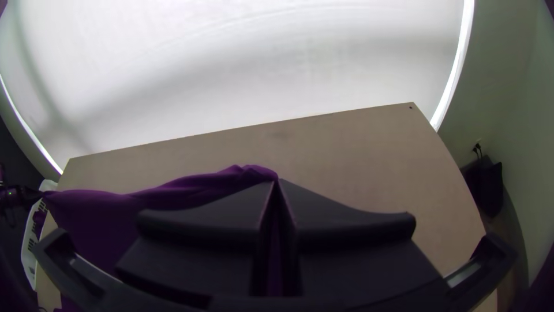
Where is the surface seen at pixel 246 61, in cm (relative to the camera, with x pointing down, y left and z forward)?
(-15.0, 6.6, 39.8)

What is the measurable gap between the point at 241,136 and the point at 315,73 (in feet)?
0.708

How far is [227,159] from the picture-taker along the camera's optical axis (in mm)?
353

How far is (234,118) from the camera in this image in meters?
0.499

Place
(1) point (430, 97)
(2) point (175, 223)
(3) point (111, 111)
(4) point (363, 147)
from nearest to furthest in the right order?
(2) point (175, 223), (4) point (363, 147), (3) point (111, 111), (1) point (430, 97)

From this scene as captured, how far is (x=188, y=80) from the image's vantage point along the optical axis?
1.352ft

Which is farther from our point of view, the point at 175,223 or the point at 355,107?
the point at 355,107

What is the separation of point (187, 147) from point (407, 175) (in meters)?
0.423

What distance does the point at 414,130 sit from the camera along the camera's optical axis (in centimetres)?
32.3

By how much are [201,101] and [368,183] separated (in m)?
0.401

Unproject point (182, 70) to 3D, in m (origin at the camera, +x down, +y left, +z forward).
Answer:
(-0.139, 0.212, 0.393)

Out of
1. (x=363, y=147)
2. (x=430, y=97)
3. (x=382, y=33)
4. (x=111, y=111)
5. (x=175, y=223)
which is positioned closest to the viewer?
(x=175, y=223)

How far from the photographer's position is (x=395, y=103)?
1.647 feet

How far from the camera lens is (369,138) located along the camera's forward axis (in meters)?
0.332

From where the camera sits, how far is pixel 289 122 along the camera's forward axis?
397 mm

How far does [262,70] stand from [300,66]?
0.084 m

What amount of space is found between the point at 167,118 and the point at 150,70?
5.79 inches

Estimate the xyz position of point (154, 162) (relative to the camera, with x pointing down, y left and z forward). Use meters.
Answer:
(0.067, 0.275, 0.378)

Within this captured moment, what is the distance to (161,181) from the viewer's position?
1.106 feet

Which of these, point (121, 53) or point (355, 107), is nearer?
point (121, 53)

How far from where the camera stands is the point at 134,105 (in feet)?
1.435

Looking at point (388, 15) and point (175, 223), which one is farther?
point (388, 15)

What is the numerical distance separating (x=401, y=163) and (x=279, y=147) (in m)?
0.218
